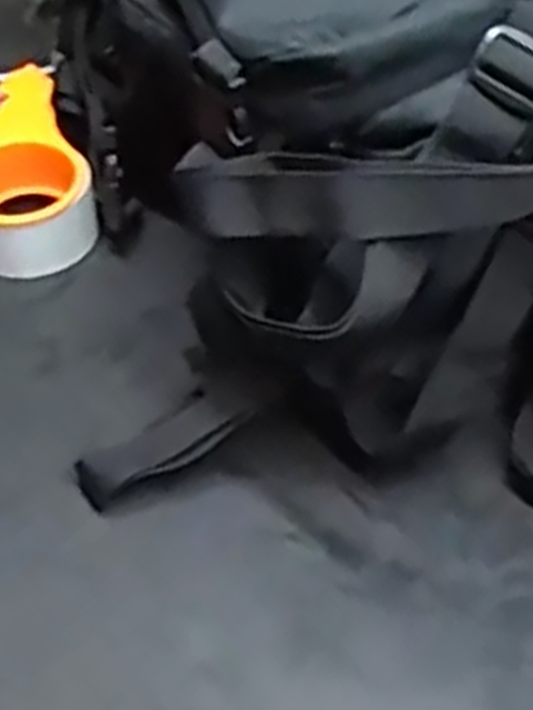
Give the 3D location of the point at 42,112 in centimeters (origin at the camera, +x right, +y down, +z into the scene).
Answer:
(-14.6, -15.8, 71.1)

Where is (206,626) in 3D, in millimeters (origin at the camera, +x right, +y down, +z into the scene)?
(-27, 122, 508)

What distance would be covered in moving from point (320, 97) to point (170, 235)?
28.0 cm

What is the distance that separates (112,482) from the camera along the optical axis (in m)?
0.54

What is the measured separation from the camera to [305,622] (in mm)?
504

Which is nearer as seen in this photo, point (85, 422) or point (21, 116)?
point (85, 422)

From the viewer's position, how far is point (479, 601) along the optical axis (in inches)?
20.01

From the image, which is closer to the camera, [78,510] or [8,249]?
[78,510]

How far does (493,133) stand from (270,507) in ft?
0.77

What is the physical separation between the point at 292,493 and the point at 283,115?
20.4 cm

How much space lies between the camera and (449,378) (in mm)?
510

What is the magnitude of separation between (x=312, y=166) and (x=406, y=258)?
5.1cm

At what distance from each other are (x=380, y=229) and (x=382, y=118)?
0.141ft

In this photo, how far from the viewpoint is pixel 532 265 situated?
48.9 cm

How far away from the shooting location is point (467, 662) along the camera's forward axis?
1.592ft

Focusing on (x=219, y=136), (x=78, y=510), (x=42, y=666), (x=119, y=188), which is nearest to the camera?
(x=219, y=136)

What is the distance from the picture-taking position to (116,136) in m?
0.66

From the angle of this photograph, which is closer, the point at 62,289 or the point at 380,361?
the point at 380,361

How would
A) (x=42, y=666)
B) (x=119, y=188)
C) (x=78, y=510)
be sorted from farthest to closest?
(x=119, y=188) → (x=78, y=510) → (x=42, y=666)

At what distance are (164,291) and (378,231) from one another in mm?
254

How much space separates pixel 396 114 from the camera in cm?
41.5

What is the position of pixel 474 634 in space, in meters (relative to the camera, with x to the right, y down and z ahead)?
(0.092, 0.123, 0.495)

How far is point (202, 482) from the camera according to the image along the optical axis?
22.27 inches
